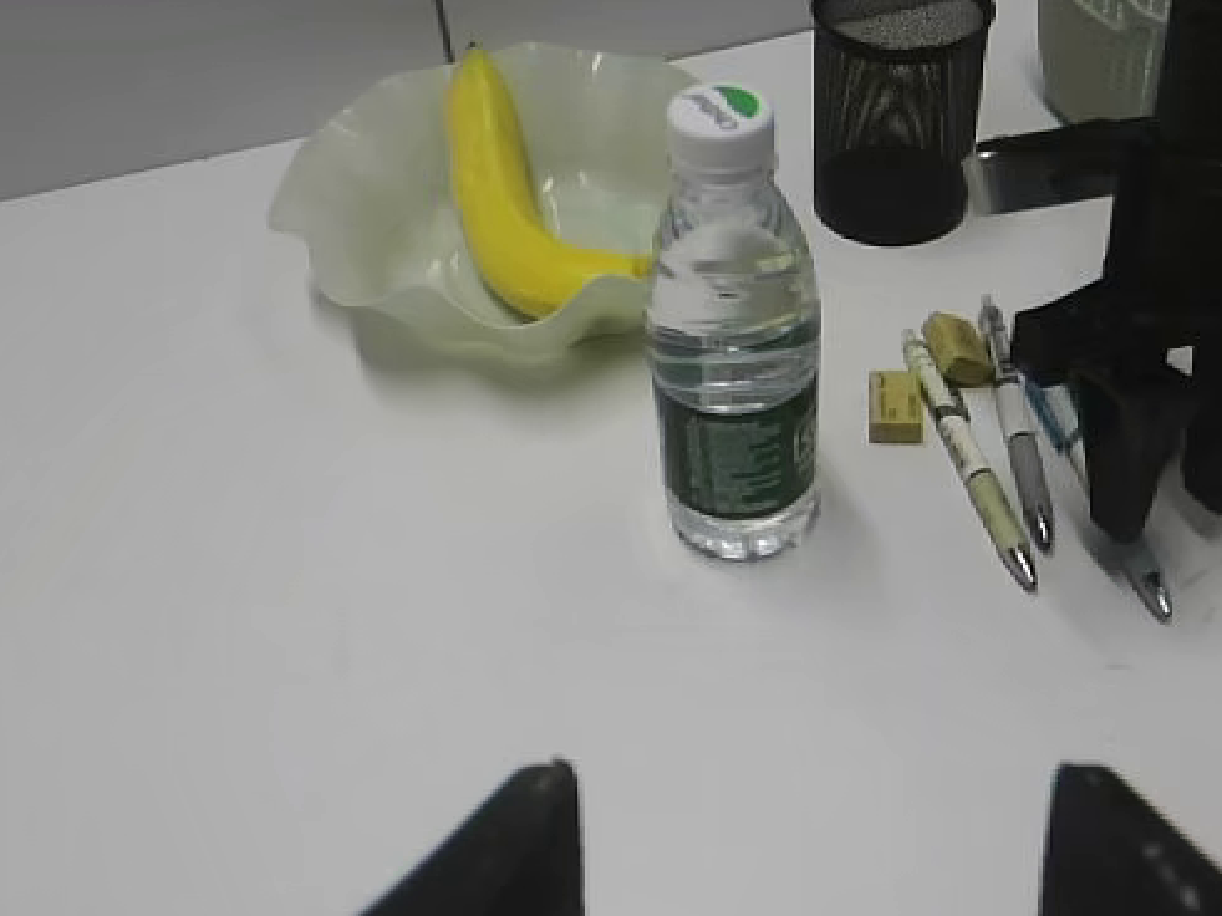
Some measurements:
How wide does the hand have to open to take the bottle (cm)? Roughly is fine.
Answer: Around 5 centimetres across.
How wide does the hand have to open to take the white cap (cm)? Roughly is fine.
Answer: Around 3 centimetres across.
